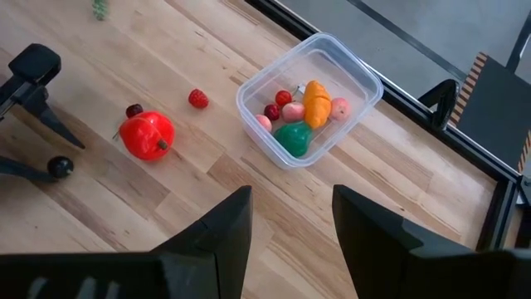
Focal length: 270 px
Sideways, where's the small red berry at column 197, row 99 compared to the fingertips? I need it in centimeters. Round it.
left by 11cm
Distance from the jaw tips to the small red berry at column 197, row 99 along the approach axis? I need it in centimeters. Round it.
27cm
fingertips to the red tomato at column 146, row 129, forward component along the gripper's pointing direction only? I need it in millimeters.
200mm
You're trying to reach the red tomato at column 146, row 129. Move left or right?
left
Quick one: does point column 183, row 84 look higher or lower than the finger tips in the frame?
higher
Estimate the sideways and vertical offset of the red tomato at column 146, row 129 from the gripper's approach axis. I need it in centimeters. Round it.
left by 15cm, down by 3cm
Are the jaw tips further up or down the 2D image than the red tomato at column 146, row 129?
down
